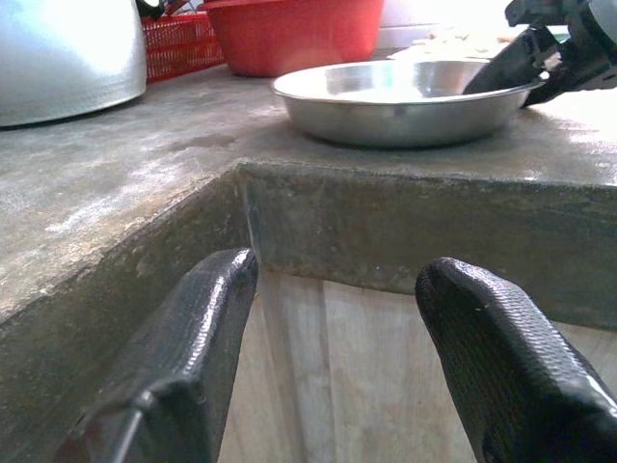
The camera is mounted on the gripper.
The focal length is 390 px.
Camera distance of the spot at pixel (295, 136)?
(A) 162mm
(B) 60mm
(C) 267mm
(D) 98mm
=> C
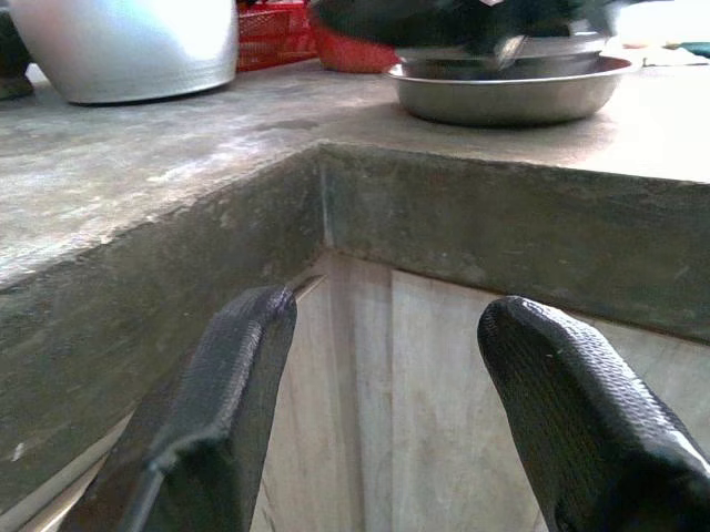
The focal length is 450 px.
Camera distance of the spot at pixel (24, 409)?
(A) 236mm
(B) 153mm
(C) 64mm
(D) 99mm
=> B
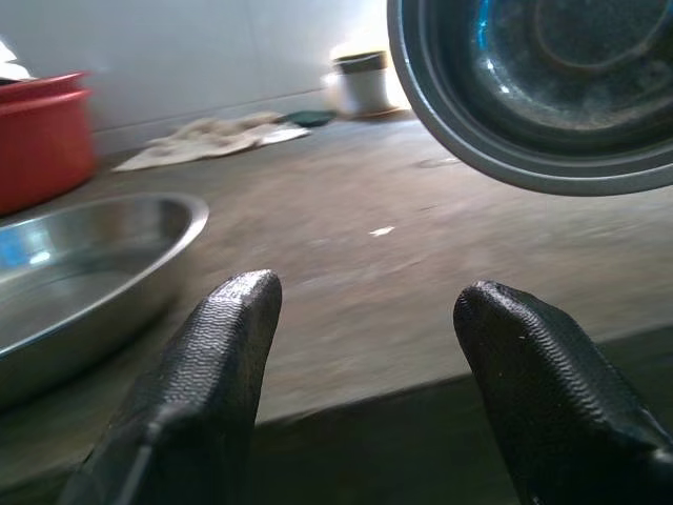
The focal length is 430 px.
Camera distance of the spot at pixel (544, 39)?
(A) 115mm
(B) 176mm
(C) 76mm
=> B
